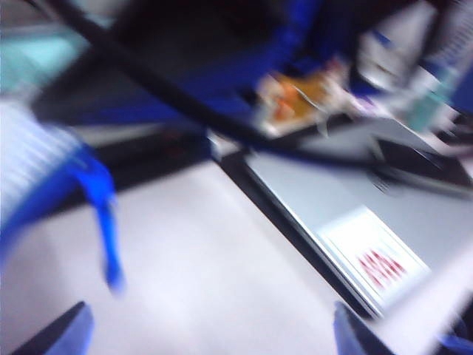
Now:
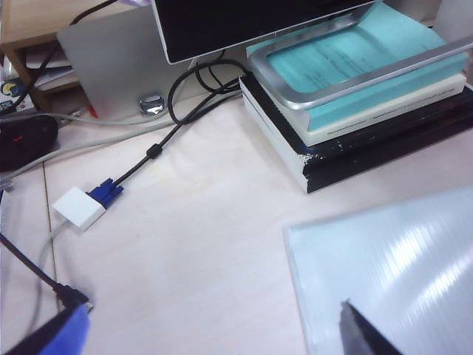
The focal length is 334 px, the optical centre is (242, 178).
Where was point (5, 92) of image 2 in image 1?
out of view
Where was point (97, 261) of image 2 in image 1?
out of view
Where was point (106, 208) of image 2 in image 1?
out of view
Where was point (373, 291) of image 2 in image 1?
out of view
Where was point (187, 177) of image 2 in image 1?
out of view
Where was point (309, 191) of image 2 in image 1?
out of view
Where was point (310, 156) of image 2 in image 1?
out of view
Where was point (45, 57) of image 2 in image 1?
out of view
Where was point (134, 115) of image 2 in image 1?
out of view
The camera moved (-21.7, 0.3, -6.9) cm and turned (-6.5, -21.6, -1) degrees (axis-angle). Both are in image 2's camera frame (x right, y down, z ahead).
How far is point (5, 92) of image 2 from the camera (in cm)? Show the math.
In image 1: out of view, so can't triangulate
Depth by eye: about 51.3 cm
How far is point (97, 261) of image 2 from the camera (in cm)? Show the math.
In image 1: out of view, so can't triangulate
Depth by eye: about 39.9 cm
